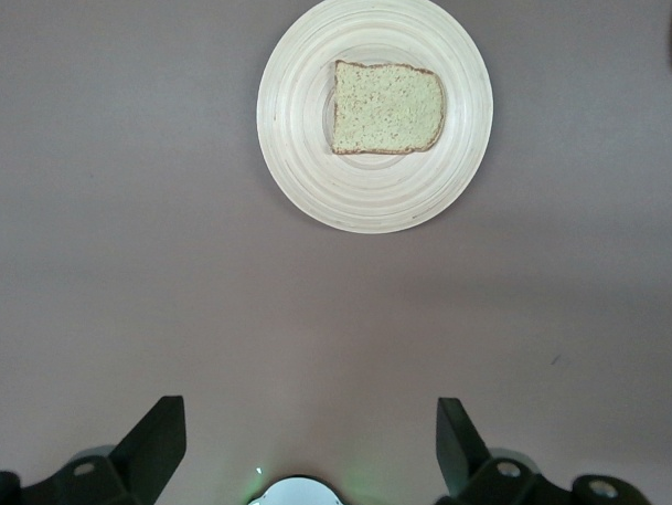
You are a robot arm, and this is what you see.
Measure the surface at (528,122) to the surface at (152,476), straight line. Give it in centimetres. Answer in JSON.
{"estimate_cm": 60.6}
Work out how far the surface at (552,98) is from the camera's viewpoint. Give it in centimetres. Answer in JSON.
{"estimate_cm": 57.1}
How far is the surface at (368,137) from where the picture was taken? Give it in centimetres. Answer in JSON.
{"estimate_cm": 56.8}
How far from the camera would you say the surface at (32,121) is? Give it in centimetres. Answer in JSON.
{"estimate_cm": 62.0}
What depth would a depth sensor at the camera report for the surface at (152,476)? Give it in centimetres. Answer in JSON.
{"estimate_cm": 12.5}
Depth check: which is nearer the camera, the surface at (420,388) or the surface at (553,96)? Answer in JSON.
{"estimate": "surface at (553,96)"}
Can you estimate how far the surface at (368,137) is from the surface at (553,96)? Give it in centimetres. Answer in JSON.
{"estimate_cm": 25.5}
